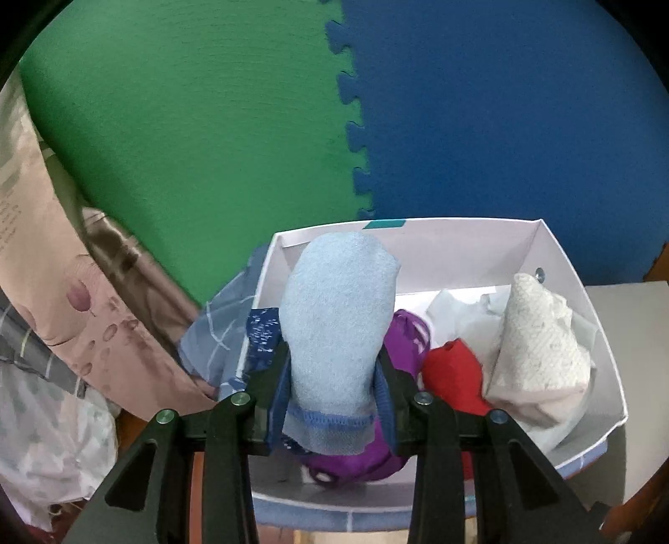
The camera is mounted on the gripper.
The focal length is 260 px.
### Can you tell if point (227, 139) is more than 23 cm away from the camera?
Yes

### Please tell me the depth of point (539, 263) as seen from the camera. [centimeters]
22.6

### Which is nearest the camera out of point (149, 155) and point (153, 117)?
point (153, 117)

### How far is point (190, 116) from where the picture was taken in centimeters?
28.9

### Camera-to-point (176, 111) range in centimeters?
27.9

